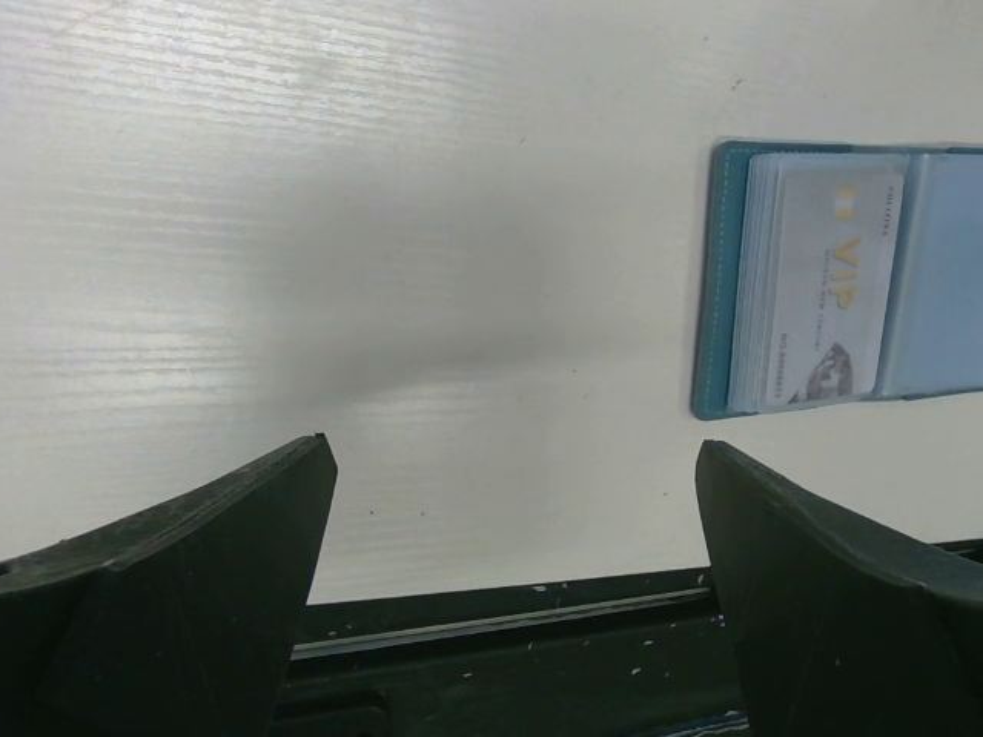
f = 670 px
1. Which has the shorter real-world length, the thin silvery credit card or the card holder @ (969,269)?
the thin silvery credit card
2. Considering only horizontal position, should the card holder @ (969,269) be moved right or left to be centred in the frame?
left
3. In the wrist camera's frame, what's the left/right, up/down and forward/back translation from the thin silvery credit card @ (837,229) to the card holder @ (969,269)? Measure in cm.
6.5 cm right / 1.0 cm down / 2.5 cm forward
